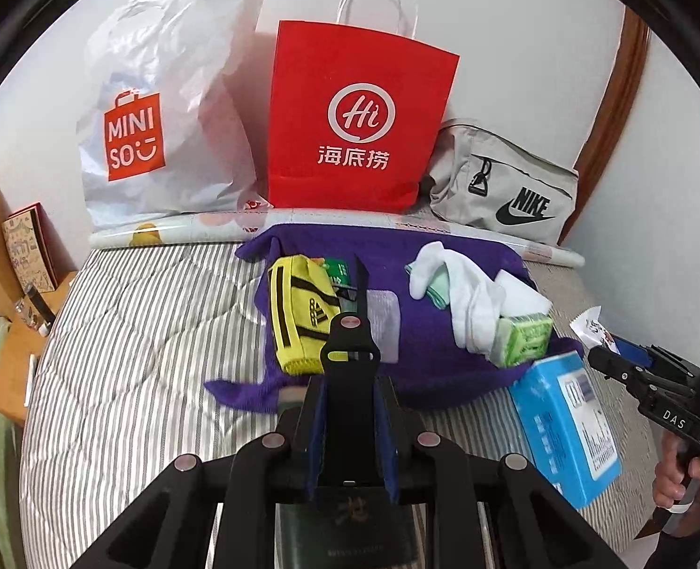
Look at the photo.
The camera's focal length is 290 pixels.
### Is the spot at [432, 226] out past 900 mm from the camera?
no

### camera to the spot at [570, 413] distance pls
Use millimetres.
approximately 190 mm

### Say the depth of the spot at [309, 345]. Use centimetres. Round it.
approximately 21 cm

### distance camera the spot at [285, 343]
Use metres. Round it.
approximately 0.20 m

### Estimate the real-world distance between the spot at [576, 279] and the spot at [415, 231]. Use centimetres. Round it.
approximately 42 cm

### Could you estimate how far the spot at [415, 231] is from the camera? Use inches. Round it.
approximately 15 in

